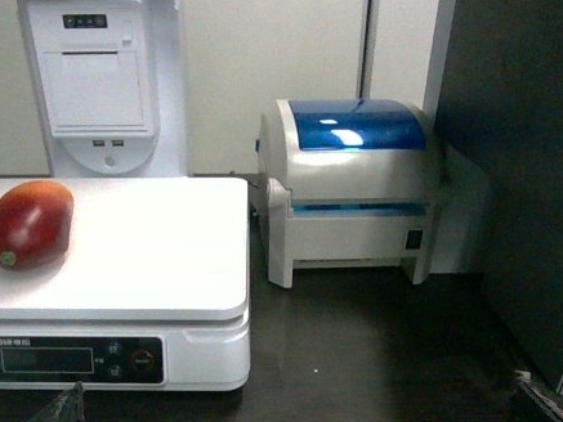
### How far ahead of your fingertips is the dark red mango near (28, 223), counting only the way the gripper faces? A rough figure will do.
28 centimeters

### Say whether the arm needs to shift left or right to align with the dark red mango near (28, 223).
left

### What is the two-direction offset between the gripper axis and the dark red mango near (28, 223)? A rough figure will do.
left 17 centimeters, down 8 centimeters

